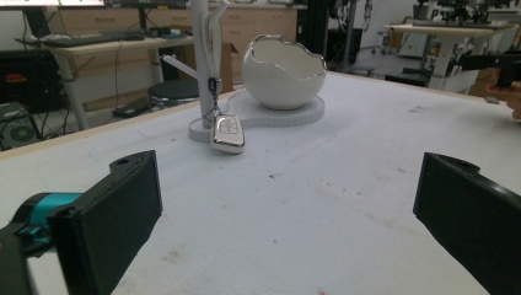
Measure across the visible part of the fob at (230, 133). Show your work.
Real span ≈ 3.8 cm
Endpoints: (211, 133), (242, 133)
Apparent span = 242 - 211 = 31 px
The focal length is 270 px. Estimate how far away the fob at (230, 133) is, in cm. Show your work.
Distance = focal length × real span / apparent span = 270 × 3.8 / 31 = 33.1 cm
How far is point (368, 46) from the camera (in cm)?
461.2
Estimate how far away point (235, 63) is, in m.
2.922
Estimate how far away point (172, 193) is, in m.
0.257
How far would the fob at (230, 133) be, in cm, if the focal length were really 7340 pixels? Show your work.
Distance = focal length × real span / apparent span = 7340 × 3.8 / 31 = 899.7 cm
